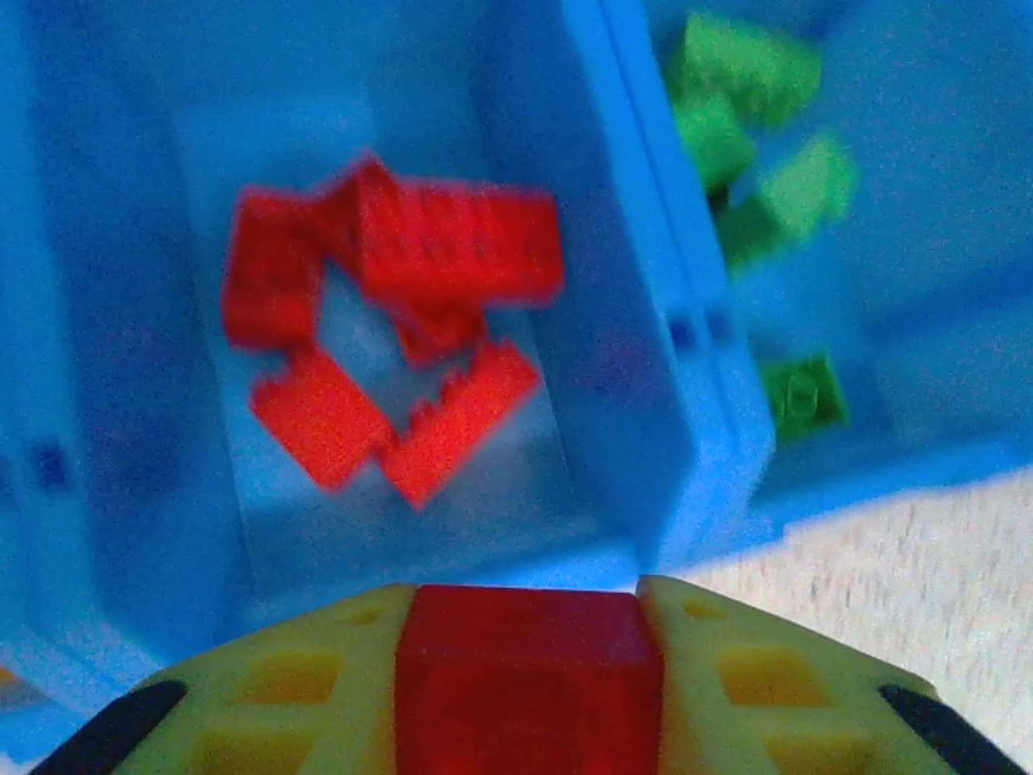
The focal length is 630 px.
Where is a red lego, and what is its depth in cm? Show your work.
Pixel: (531, 691)
Opposite edges: (396, 680), (662, 680)
Apparent size = 662 - 396 = 266 px
True size: about 2.7 cm
Distance from the camera = focal length * true size / apparent size = 630 * 2.7 / 266 = 6.4 cm
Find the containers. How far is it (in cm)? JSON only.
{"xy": [686, 436], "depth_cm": 15.0}
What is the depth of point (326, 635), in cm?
7.2
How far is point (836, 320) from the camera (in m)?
0.286
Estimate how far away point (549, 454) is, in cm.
25.2
